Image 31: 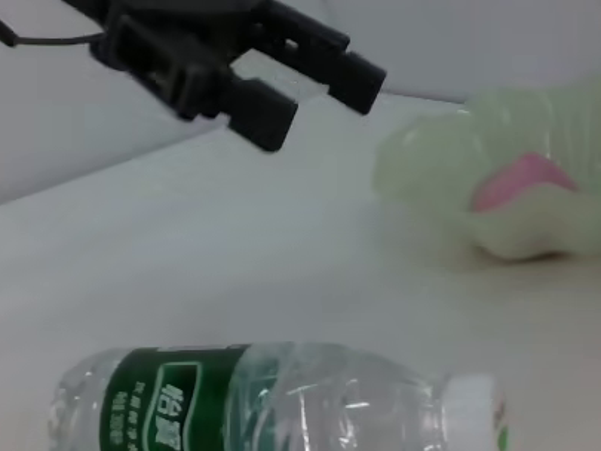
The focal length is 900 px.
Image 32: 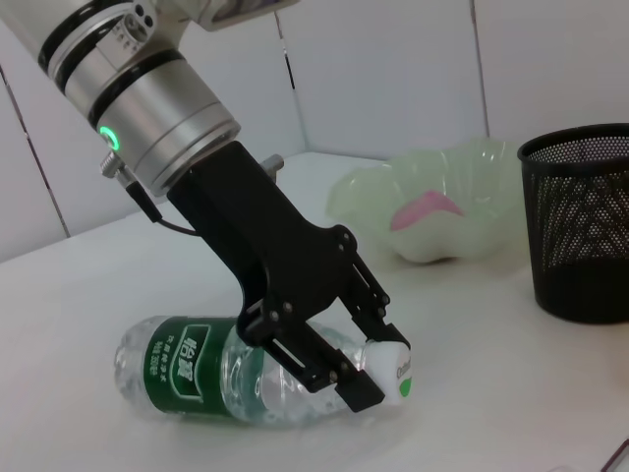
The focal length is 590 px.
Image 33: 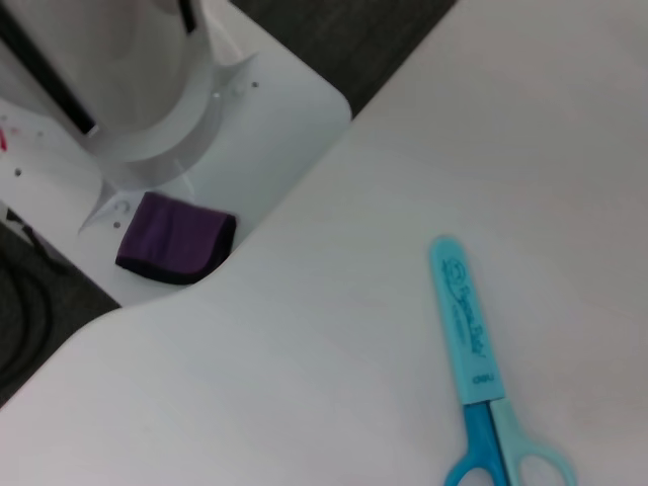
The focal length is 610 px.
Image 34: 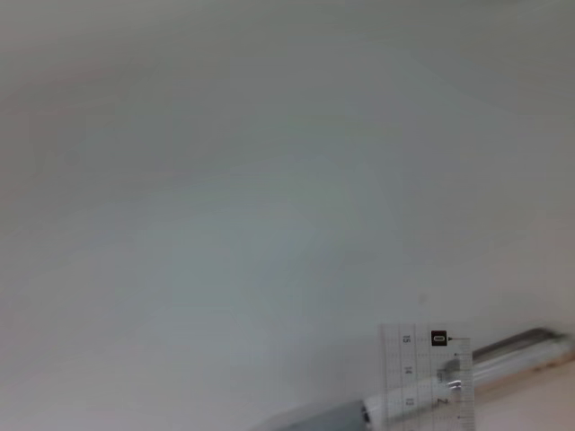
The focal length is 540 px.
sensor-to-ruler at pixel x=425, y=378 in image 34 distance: 21.3 cm.
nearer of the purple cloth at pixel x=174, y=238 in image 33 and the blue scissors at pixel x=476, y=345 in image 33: The blue scissors.
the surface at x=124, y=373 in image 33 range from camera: 24.7 cm.
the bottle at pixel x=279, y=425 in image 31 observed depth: 33.0 cm.
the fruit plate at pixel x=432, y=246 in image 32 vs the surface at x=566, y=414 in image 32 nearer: The surface at x=566, y=414 in image 32.
